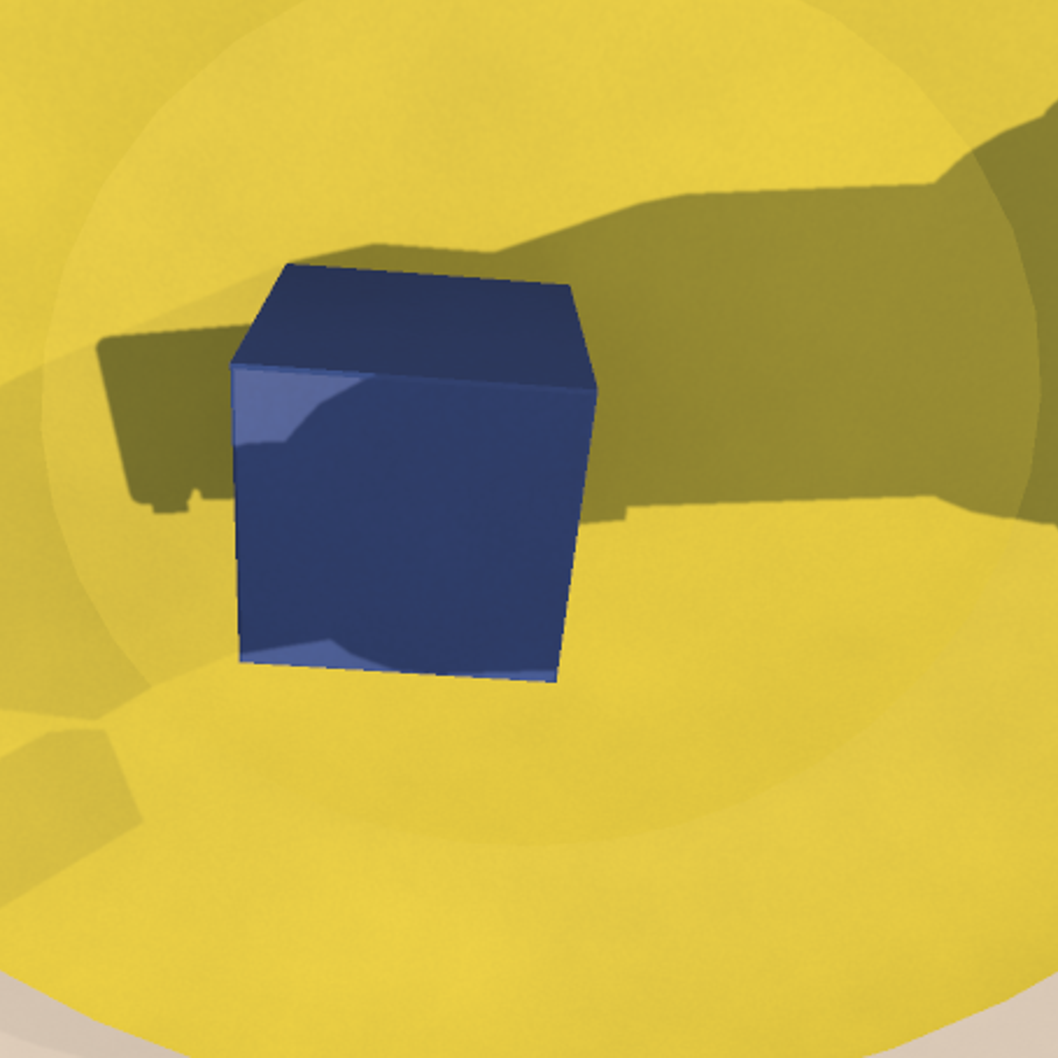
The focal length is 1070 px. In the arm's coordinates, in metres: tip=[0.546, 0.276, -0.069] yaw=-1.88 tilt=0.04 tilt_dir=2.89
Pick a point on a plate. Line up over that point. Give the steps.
Plate: at (781, 495)
Where the gripper would land: (499, 591)
Offset right in the image ≈ 0.039 m
Offset up in the image ≈ -0.008 m, ignoring height (the point only appears above the landing spot because of the viewpoint)
Image right, in the arm's axes = (cos(yaw), sin(yaw)) = (cos(-1.88), sin(-1.88)) = (-0.304, -0.953)
Image up, in the arm's axes = (-sin(yaw), cos(yaw)) = (0.953, -0.304)
Move = offset right × image right + offset up × image up = 0.039 × (-0.304, -0.953) + (-0.008) × (0.953, -0.304) = (-0.019, -0.035) m
Goal = tip + move = (0.546, 0.276) + (-0.019, -0.035) = (0.527, 0.241) m
Length of the move = √((-0.019)² + (-0.035)²) = 0.040 m
Lined up already (within 0.02 m)? 0.040 ≥ 0.02, so no
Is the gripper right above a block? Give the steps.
Block: at (408, 471)
Where the gripper would land: (499, 591)
Offset right in the image ≈ -0.008 m
Offset up in the image ≈ 0.014 m
Image right, in the arm's axes = (cos(yaw), sin(yaw)) = (cos(-1.88), sin(-1.88)) = (-0.304, -0.953)
Image up, in the arm's axes = (-sin(yaw), cos(yaw)) = (0.953, -0.304)
Move = offset right × image right + offset up × image up = -0.008 × (-0.304, -0.953) + 0.014 × (0.953, -0.304) = (0.016, 0.003) m
Goal = tip + move = (0.546, 0.276) + (0.016, 0.003) = (0.562, 0.279) m
Length of the move = √(0.016² + 0.003²) = 0.016 m
Lined up (within 0.02 m)? 0.016 < 0.02, so yes
